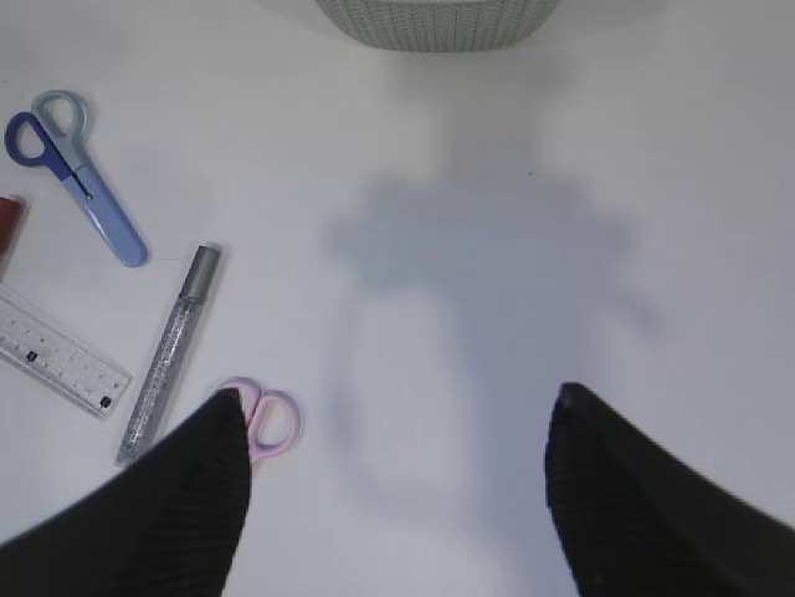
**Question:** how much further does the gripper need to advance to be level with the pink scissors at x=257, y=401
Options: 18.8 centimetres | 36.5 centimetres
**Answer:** 18.8 centimetres

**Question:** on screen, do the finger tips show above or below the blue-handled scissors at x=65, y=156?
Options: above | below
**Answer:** below

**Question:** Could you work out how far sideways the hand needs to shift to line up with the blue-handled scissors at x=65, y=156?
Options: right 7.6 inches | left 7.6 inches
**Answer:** left 7.6 inches

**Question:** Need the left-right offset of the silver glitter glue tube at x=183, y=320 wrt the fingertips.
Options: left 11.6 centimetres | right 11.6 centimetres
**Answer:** left 11.6 centimetres

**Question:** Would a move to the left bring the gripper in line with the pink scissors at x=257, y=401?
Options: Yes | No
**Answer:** Yes

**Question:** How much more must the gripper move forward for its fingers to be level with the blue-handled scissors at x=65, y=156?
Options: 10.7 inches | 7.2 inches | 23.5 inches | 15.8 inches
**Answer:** 10.7 inches

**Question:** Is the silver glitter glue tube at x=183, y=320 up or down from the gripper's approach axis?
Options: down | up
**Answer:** down

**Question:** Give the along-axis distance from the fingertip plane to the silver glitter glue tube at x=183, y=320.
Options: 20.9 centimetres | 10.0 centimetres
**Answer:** 20.9 centimetres

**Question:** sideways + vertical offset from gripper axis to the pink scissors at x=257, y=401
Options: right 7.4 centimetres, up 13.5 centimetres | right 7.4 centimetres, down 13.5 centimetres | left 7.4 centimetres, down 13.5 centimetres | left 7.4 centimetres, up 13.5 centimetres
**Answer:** left 7.4 centimetres, down 13.5 centimetres

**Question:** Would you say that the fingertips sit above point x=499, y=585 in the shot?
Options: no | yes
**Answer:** yes

